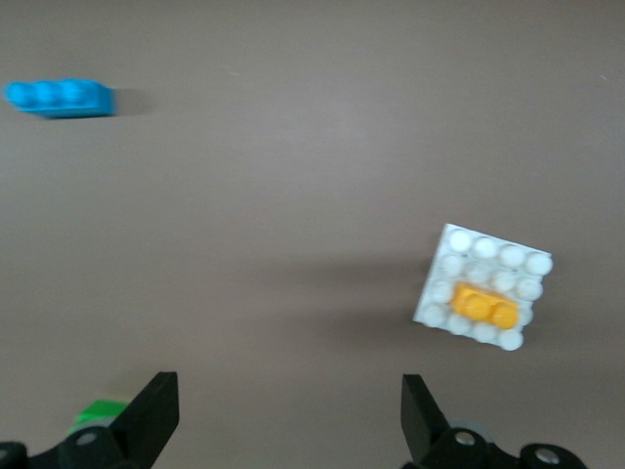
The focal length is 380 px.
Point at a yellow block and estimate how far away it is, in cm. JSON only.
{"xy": [476, 303], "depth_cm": 42.0}
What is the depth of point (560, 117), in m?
0.432
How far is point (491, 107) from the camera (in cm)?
43.5
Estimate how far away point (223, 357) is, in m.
0.506
